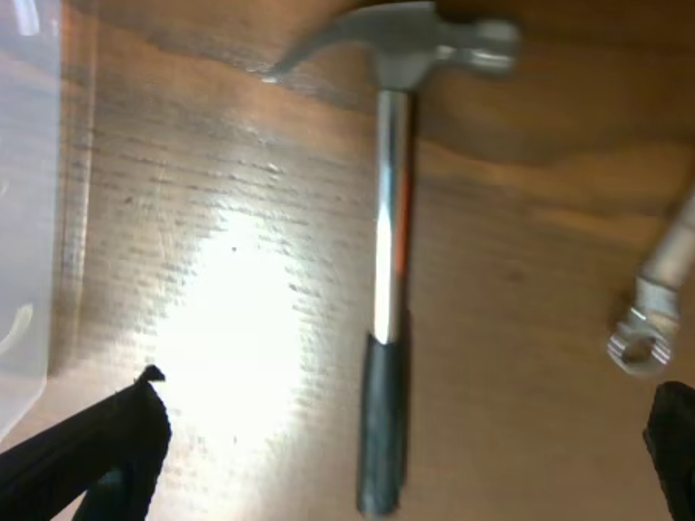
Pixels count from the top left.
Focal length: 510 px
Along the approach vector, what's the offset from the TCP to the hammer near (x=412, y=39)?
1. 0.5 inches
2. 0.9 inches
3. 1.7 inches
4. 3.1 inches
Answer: 4
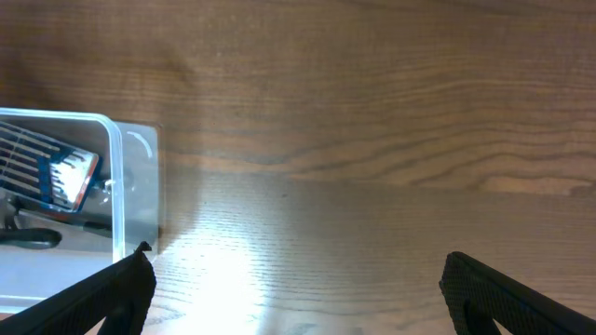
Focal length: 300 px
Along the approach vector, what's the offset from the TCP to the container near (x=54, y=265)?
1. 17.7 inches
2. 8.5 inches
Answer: 2
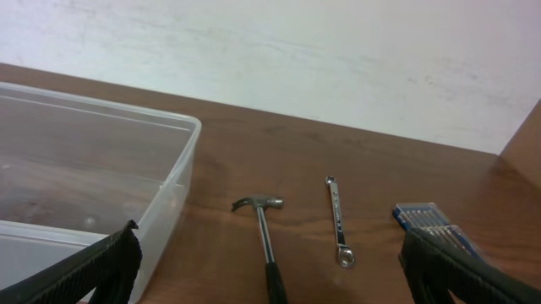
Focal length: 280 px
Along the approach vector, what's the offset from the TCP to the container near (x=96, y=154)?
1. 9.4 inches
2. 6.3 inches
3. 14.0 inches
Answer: 1
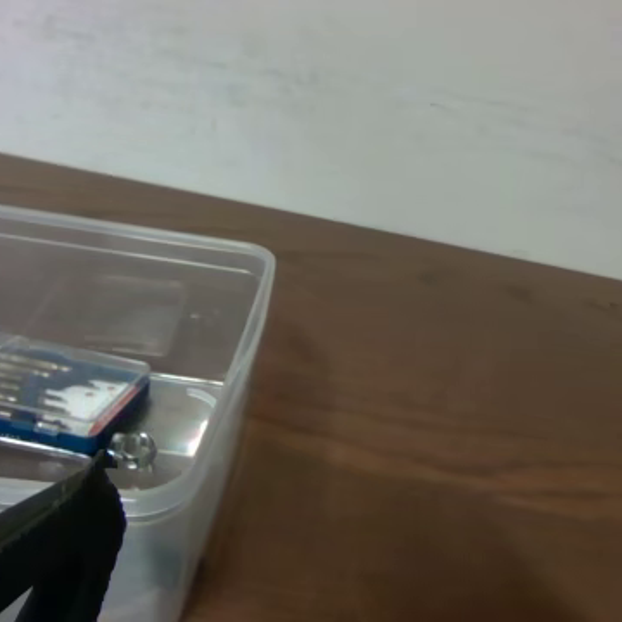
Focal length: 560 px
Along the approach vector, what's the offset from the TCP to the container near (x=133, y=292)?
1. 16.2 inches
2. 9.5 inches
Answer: 2
